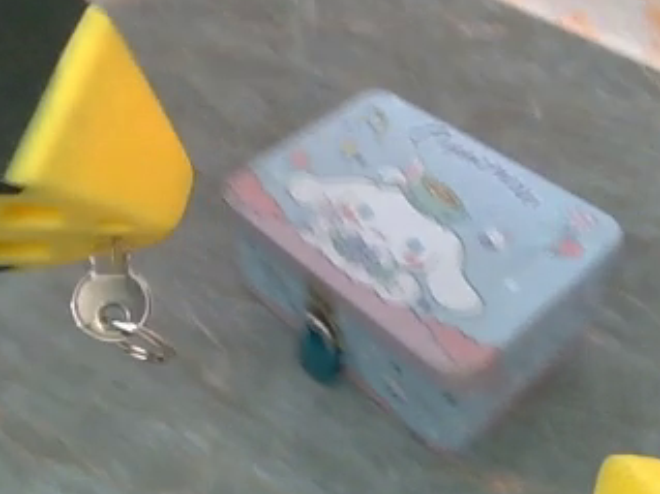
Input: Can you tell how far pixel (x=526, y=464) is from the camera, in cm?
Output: 40.5 centimetres
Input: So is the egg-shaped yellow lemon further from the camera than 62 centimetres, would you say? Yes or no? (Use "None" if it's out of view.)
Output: None
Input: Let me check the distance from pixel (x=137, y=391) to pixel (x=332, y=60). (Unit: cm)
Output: 32.8 centimetres
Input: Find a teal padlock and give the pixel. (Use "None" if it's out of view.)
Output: (x=319, y=354)
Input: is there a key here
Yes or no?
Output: yes
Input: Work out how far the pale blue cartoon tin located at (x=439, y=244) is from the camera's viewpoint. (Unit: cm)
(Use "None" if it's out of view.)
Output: 40.3 centimetres
